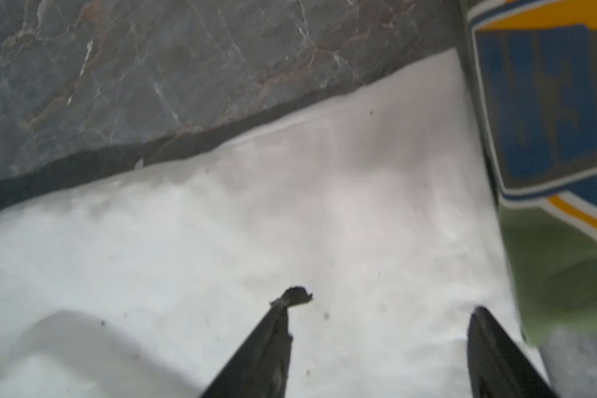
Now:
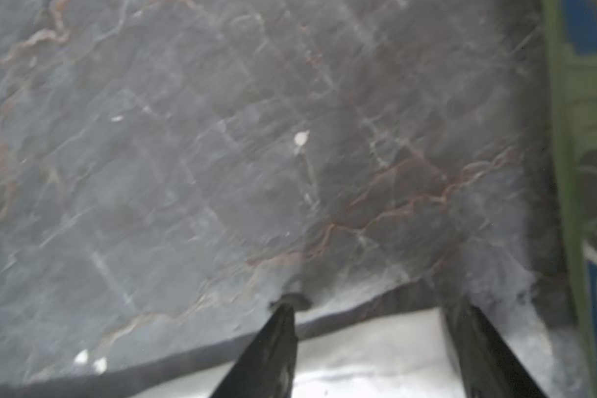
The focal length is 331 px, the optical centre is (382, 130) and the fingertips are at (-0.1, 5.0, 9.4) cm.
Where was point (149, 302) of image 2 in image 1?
[190, 117]
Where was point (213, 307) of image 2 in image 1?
[234, 117]
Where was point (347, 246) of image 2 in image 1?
[326, 64]
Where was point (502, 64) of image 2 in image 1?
out of view
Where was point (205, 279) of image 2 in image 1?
[229, 96]
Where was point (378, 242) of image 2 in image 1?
[347, 60]
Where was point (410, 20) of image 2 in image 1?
out of view
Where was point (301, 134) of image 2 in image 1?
out of view
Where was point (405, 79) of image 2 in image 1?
out of view
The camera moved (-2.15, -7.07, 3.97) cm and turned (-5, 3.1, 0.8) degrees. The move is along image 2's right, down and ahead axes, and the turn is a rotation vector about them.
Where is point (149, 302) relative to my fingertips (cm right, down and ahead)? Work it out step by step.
In image 1: (190, 117)
Lens distortion: small
Without the rotation = (190, 117) rotated by (5, -3.1, -0.8) degrees = (163, 90)
Disparity in y = 90 - 302 = -212 px
Pixels from centre = 90 - 130 = -40 px
Depth = (focal length · move down - pixels from centre · move ahead) / disparity = (331 · (-7.07) - (-40) · 3.97) / (-212) = (-2340.17 - (-158.8)) / (-212) = -2181.37 / (-212) = 10.3 cm
Right of the camera ≈ -7.2 cm
Down from the camera ≈ 5.0 cm
From the fingertips = (right, down, depth) - fingertips = (-7.2, 5.0, 10.3) - (-0.1, 5.0, 9.4) = (-7.1, 0.0, 0.9) cm
Would closing now pinch that exact spot? no
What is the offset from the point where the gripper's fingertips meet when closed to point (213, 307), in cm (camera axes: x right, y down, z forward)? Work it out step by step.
In image 1: (234, 117)
Lens distortion: small
Without the rotation = (234, 117) rotated by (5, -3.1, -0.8) degrees = (210, 89)
Disparity in y = 89 - 307 = -218 px
Pixels from centre = 89 - 130 = -41 px
Depth = (focal length · move down - pixels from centre · move ahead) / disparity = (331 · (-7.07) - (-41) · 3.97) / (-218) = (-2340.17 - (-162.77)) / (-218) = -2177.4 / (-218) = 10.0 cm
Right of the camera ≈ -5.1 cm
Down from the camera ≈ 5.0 cm
From the fingertips = (right, down, depth) - fingertips = (-5.1, 5.0, 10.0) - (-0.1, 5.0, 9.4) = (-5.0, 0.0, 0.6) cm
Would closing now pinch that exact spot? maybe
